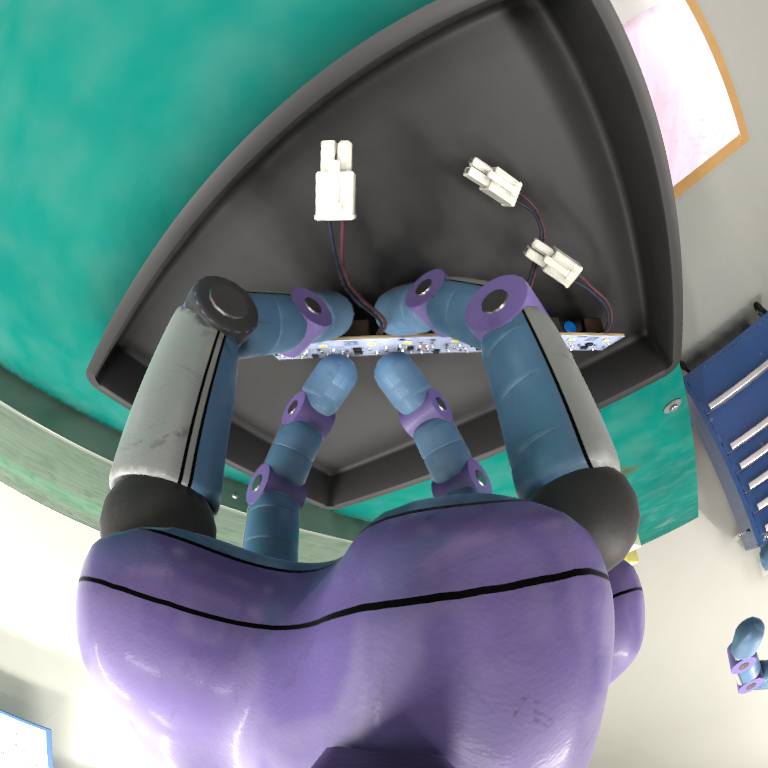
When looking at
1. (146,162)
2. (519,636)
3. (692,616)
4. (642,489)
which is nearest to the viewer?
(519,636)

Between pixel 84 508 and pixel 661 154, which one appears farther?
pixel 84 508

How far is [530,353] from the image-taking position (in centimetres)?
7.4

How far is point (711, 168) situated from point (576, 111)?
49.52 inches

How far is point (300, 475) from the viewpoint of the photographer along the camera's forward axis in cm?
15.5

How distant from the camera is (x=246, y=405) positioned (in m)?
0.224

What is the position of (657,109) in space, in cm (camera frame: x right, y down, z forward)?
(75.1, -75.4, 53.5)

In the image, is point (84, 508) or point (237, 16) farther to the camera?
point (84, 508)

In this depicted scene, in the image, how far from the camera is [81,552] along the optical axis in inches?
19.65

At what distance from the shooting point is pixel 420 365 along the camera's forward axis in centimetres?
20.2

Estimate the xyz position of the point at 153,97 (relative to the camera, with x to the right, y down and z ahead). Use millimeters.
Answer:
(-91, -114, 84)

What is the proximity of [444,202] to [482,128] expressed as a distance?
1.40 inches

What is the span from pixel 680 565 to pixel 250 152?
211.6 cm

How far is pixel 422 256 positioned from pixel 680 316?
5.48 inches

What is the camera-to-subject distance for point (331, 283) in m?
0.158

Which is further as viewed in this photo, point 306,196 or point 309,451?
point 309,451

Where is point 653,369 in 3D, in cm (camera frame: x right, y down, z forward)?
(16.5, -0.9, 17.1)

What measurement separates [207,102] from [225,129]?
15 mm

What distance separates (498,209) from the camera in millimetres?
132

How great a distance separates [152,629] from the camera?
0.030 m

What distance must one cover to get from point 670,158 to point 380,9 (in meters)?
1.156

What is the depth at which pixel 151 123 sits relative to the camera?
9.2 centimetres

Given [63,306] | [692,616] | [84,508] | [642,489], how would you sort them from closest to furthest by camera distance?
1. [63,306]
2. [84,508]
3. [642,489]
4. [692,616]
